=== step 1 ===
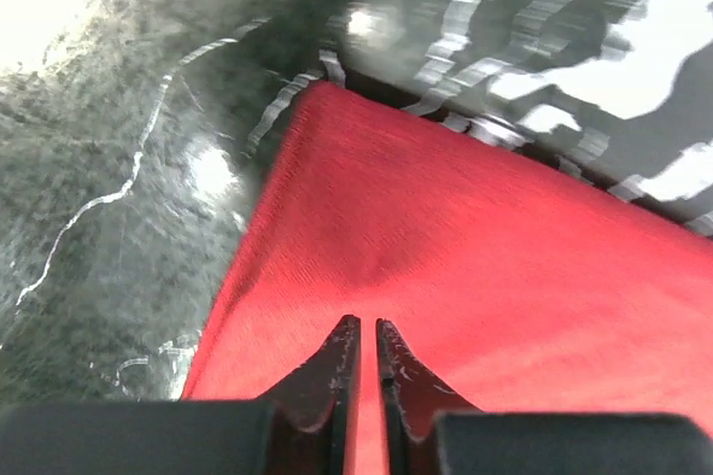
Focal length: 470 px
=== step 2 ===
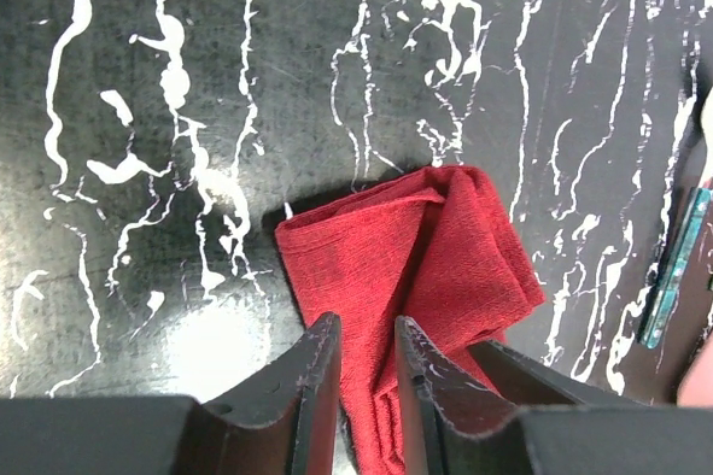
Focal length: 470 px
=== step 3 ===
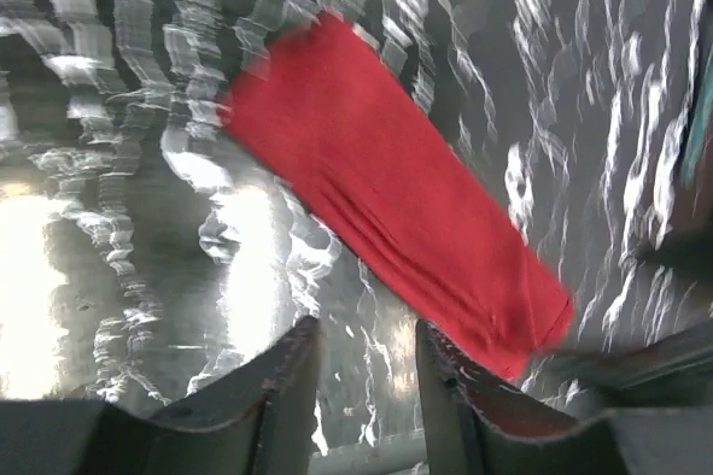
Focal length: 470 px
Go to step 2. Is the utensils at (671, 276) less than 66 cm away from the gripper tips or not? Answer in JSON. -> {"estimate": true}
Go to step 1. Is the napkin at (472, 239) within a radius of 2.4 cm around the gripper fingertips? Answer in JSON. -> {"estimate": false}
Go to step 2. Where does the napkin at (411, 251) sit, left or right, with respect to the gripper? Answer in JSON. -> {"estimate": "right"}
